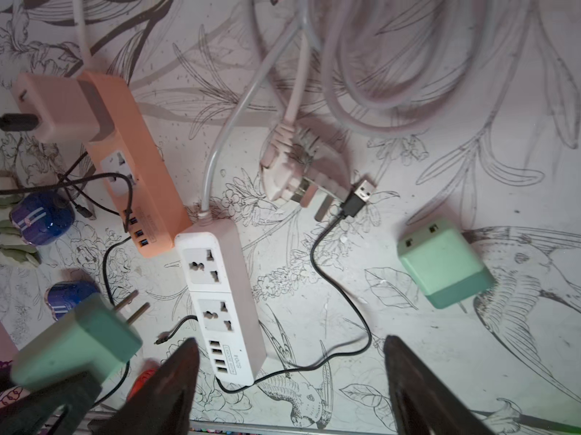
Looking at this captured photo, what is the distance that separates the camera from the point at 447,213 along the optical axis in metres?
0.176

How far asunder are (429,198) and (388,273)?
0.065 m

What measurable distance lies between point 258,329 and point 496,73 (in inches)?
10.89

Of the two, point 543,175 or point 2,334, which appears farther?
point 2,334

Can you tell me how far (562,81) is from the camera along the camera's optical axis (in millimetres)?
137

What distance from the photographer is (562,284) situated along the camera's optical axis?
0.166 meters

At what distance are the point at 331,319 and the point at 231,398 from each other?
0.194m

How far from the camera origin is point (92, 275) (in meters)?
0.341

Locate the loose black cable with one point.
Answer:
(353, 203)

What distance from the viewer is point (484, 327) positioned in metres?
0.191

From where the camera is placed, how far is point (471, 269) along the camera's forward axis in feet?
0.512

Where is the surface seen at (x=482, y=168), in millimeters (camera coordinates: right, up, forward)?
(127, 30, 161)

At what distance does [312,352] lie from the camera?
0.255 metres

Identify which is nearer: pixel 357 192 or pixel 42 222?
pixel 357 192

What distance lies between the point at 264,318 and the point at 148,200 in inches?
6.22

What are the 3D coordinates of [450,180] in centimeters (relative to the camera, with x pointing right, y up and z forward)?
(11.1, 2.4, 16.9)

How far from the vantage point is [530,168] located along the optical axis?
0.502 feet
